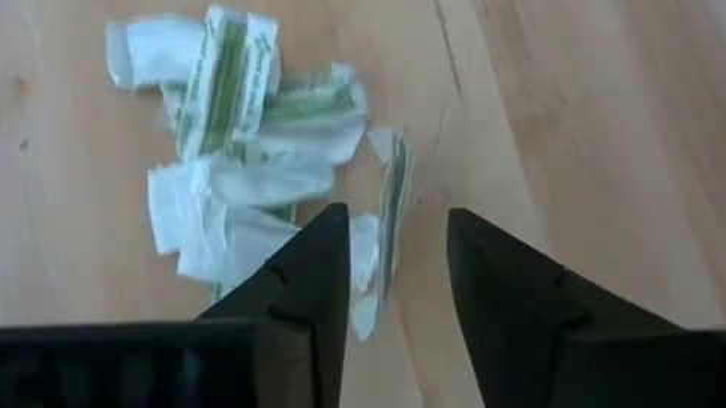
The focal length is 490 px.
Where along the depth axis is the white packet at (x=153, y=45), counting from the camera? 143 millimeters
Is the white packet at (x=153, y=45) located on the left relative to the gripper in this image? Yes
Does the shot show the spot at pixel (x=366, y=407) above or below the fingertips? Below
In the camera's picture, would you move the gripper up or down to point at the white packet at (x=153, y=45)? Up
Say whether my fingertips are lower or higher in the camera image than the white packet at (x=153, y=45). Lower
